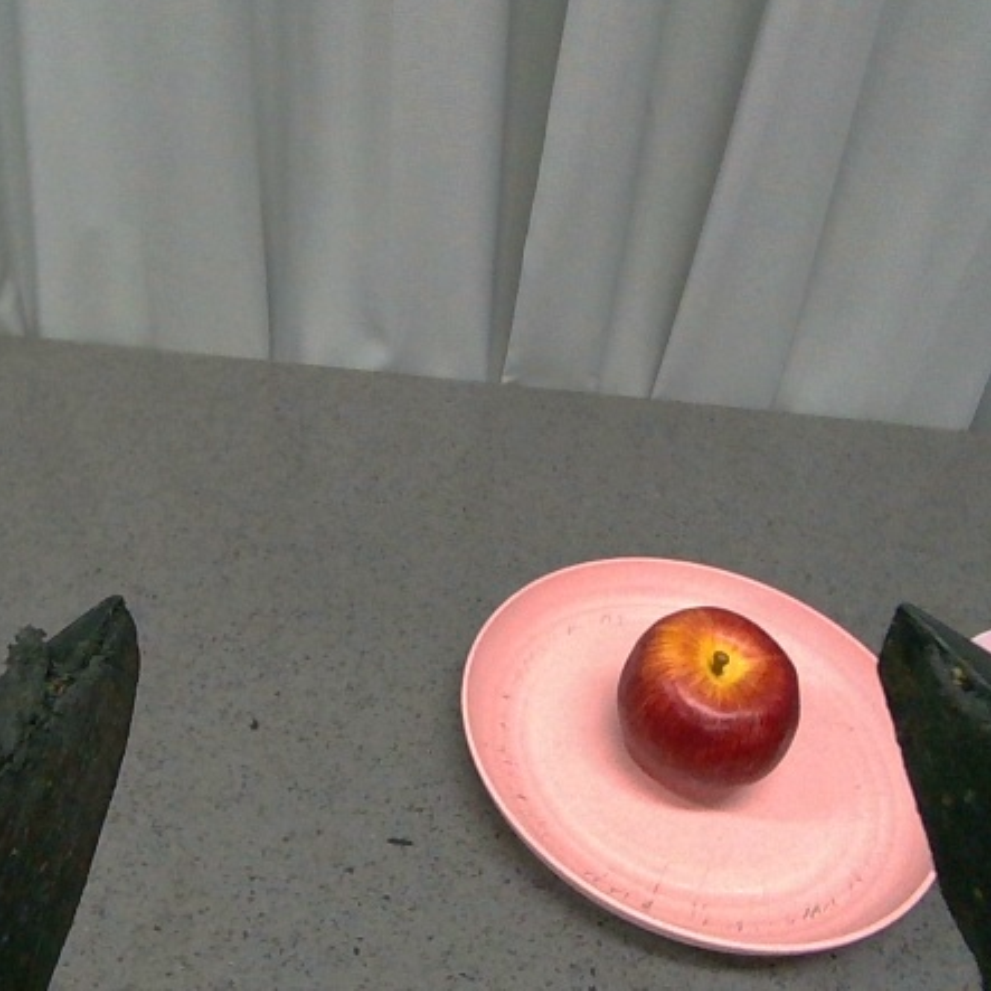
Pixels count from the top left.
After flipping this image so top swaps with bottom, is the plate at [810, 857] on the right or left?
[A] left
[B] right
B
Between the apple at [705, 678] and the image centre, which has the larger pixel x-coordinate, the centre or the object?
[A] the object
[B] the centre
A
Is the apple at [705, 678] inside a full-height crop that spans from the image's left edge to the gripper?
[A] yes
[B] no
B
